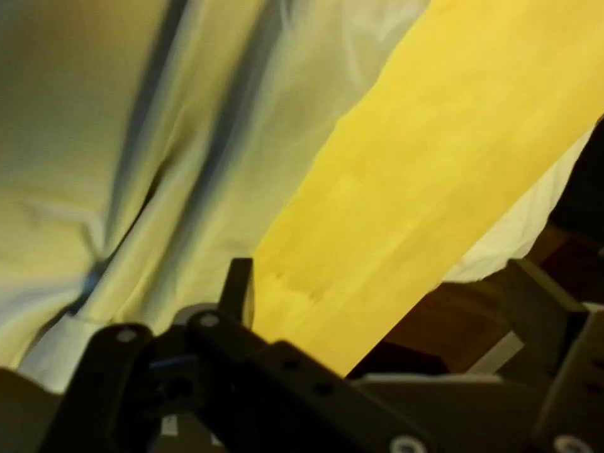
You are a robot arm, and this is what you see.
Is point column 7, row 40 out past 51 cm from the camera? (yes/no)
Answer: no
What is the distance between the camera and point column 128, row 173, in centimeters?
Answer: 29.5
i need the depth for point column 254, row 363
(in centimeters)
Answer: 9.2
Tell me the distance from the viewpoint to point column 467, row 50. (in centimeters)
Answer: 32.4
From point column 467, row 50, how far is point column 290, row 249, in centimeters?
Answer: 19.3
Depth to point column 290, row 249, please. (in centimeters)
Answer: 37.1
